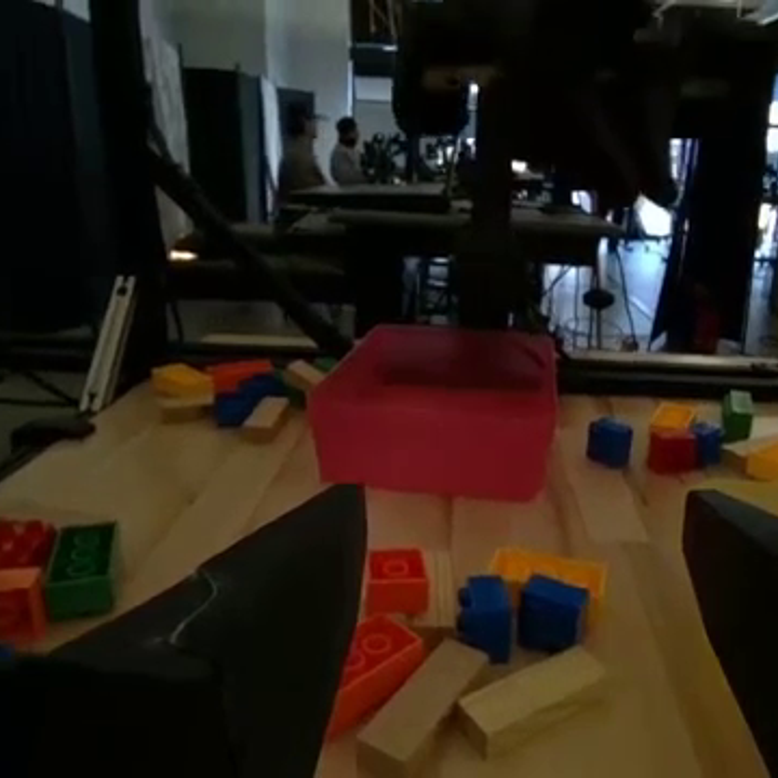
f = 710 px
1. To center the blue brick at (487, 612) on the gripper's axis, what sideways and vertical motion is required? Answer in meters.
Go 0.002 m to the left and 0.166 m down.
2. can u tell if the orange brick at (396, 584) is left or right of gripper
Looks like left.
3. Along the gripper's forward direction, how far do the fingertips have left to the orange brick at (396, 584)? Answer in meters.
0.203 m from the fingertips.
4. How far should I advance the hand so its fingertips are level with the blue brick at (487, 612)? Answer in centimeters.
Still 19.0 cm.
